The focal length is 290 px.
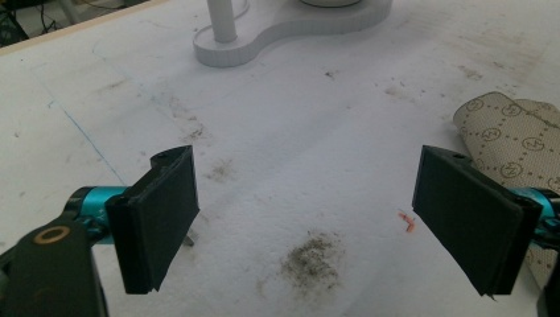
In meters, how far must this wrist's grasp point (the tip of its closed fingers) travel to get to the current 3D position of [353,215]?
0.052

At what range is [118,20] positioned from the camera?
1.050 ft

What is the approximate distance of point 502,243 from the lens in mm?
64

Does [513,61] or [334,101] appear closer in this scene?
[334,101]

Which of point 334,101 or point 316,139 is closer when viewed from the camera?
point 316,139

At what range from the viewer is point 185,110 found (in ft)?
0.694

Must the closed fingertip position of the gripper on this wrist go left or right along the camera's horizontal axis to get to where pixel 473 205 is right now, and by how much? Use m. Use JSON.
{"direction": "right", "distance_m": 0.040}

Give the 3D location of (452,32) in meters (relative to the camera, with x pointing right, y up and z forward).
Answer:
(0.173, 0.127, 0.286)

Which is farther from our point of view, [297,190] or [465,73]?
[465,73]

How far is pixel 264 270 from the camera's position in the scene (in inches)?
5.22

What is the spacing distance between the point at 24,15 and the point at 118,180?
2.440 meters

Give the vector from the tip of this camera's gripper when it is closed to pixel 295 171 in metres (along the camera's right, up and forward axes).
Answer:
(-0.001, 0.000, 0.058)

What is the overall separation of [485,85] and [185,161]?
241 millimetres

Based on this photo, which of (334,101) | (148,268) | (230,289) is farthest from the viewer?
(334,101)

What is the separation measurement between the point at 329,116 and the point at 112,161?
5.72 inches

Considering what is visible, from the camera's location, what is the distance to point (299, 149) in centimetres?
18.2

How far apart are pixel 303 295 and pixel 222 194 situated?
0.224 feet

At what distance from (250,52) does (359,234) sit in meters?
0.184

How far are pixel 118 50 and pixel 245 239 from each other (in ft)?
0.786

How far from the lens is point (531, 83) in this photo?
22.5 cm

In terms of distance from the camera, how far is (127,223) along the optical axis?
0.064 meters

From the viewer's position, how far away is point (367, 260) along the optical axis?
0.135 metres

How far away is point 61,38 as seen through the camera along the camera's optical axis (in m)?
0.294

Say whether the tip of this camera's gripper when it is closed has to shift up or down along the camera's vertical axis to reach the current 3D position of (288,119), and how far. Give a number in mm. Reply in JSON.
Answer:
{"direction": "up", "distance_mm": 35}

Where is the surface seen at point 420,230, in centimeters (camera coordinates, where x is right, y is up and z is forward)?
(7.1, -3.6, 14.4)

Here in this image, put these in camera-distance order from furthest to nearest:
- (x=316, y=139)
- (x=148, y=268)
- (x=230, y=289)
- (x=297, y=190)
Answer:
(x=316, y=139)
(x=297, y=190)
(x=230, y=289)
(x=148, y=268)

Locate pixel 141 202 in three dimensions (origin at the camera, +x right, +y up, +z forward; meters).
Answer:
(-0.032, -0.010, 0.066)
